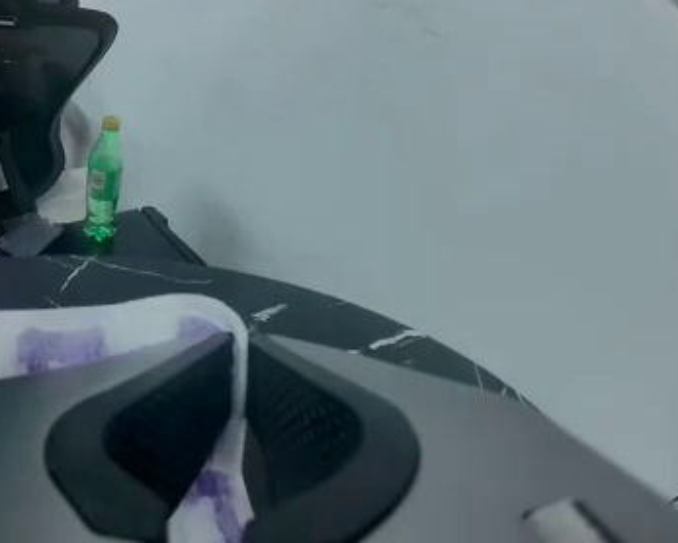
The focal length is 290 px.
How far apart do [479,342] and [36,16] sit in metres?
0.981

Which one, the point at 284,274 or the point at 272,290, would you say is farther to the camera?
the point at 284,274

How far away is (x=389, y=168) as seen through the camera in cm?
52.2

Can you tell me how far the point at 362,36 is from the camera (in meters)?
0.431

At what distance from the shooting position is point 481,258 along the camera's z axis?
53.7 centimetres

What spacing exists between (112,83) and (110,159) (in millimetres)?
648

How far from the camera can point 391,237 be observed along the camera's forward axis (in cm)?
57.1

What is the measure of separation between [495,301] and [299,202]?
1.376ft

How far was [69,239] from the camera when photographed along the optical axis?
391mm

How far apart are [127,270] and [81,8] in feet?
1.692

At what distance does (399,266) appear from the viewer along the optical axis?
0.588 m

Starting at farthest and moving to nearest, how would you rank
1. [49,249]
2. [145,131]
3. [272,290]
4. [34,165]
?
[145,131] → [34,165] → [49,249] → [272,290]

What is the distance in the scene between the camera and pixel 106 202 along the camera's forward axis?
15.09 inches

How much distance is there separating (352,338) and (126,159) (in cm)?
93.6

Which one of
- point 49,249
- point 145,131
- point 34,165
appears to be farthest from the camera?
point 145,131

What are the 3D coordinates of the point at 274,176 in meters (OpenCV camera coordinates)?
(-0.132, -0.201, 0.598)

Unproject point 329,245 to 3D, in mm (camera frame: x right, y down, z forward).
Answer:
(-19, -53, 617)

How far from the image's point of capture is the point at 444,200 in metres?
0.516

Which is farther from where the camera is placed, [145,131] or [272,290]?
[145,131]

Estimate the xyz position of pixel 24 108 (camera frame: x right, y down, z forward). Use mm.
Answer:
(-653, -315, 323)

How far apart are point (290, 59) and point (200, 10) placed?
1.011ft

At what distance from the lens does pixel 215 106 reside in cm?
57.1

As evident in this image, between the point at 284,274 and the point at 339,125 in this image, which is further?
the point at 284,274
